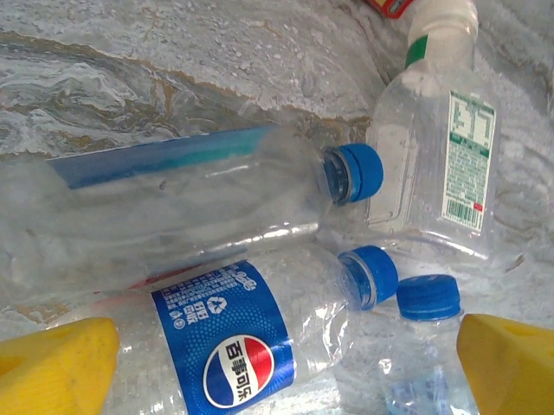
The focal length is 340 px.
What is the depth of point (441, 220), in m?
0.157
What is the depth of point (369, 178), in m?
0.168
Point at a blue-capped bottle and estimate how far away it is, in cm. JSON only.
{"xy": [100, 220], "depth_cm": 15.5}
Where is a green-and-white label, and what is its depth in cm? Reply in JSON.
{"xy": [472, 118], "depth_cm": 17.4}
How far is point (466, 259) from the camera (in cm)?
17.0
